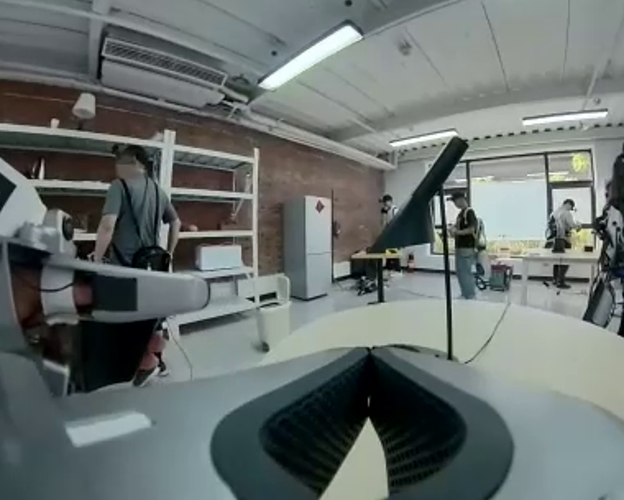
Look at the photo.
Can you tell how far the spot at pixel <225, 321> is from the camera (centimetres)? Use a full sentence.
From the lens, the spot at pixel <225, 321> is about 260 cm away.
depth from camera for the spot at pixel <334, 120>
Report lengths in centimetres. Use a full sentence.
In this image, the depth of the spot at pixel <334, 120> is roughly 349 cm.
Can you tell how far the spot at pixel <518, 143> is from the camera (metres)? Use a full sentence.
The camera is separated from the spot at pixel <518, 143> by 3.02 m.
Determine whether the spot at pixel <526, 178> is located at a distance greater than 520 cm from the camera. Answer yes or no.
no
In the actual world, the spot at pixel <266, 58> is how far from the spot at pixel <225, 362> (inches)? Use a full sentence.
Measured point to point, the spot at pixel <266, 58> and the spot at pixel <225, 362> are 105 in apart.
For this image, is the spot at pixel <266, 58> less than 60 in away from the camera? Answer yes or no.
no
